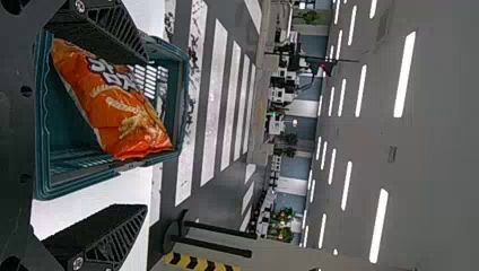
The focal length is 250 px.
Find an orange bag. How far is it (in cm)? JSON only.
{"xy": [116, 110], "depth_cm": 36.1}
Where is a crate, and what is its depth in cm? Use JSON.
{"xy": [62, 178], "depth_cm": 25.2}
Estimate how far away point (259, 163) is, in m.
6.896
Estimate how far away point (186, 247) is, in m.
2.717
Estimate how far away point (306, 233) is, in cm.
1186.1
